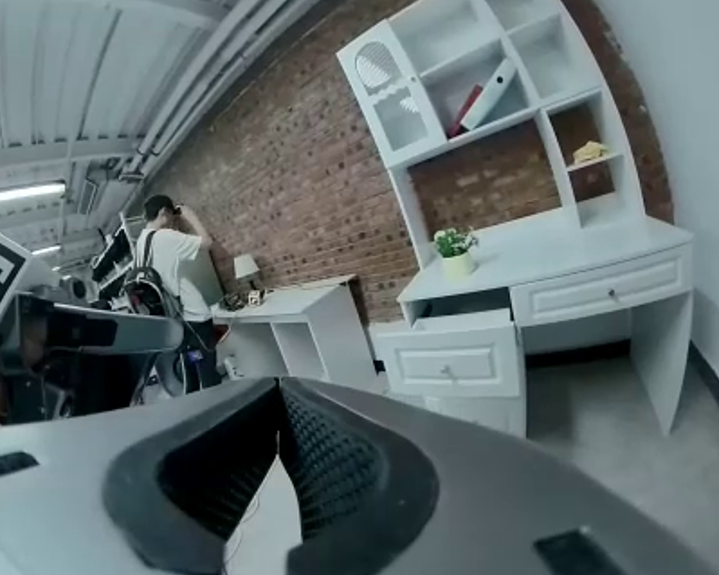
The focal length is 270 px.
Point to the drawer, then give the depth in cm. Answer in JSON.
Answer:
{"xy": [455, 355], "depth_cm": 77.0}

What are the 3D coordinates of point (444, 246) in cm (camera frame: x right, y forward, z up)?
(33.6, 108.4, 15.6)

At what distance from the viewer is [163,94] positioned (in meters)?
1.75

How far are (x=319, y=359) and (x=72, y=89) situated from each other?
2.90 metres

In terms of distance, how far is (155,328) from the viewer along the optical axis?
159mm

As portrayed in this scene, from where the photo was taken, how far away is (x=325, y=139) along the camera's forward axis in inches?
63.60

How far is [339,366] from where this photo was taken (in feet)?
5.34

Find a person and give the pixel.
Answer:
(172, 273)

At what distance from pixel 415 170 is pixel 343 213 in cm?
54.7

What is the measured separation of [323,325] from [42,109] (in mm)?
2938

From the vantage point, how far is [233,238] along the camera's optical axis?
233.4 centimetres

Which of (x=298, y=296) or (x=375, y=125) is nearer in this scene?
(x=375, y=125)

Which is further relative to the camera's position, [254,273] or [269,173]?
[254,273]

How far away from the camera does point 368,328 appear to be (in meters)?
1.97

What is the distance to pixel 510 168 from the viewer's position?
1.28 metres

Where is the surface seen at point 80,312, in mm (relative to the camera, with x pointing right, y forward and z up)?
(-184, 123, -25)

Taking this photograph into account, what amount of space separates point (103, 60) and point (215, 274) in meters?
2.25

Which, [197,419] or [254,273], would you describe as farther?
[254,273]

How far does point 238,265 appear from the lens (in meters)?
2.15
